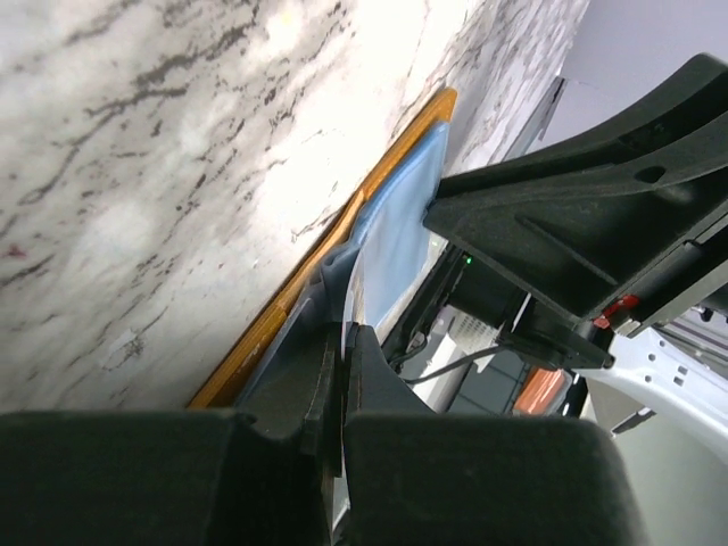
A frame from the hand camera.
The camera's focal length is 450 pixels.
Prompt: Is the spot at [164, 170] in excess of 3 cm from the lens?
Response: Yes.

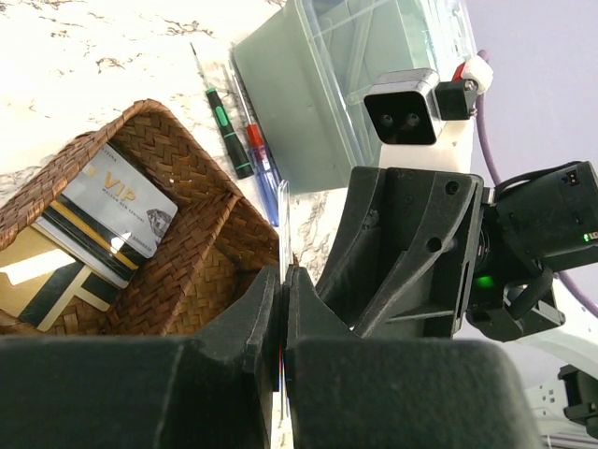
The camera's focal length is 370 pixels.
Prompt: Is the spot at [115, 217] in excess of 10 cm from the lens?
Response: Yes.

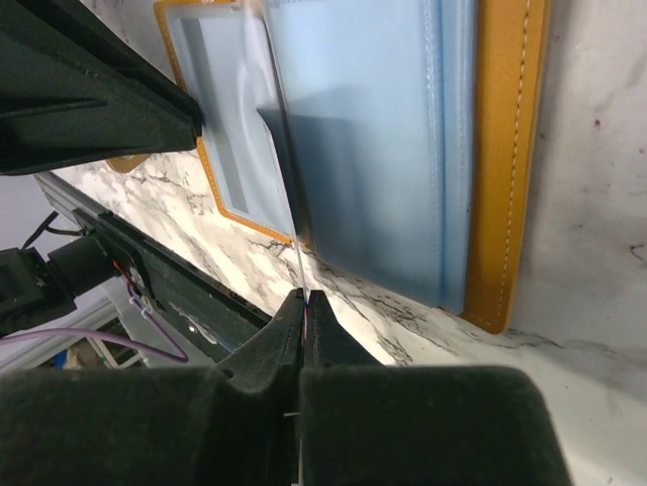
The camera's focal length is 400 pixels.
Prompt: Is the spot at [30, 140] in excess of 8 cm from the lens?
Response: Yes.

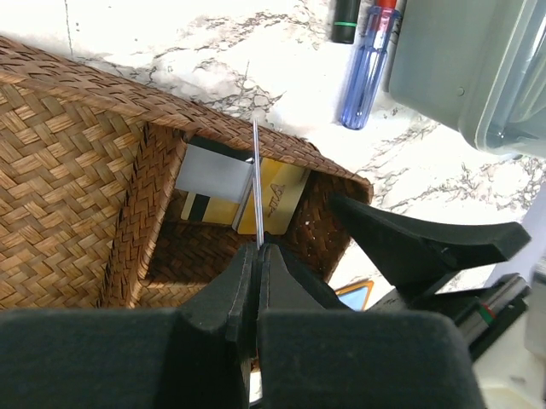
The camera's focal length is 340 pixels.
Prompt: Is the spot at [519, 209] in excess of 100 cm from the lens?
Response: No.

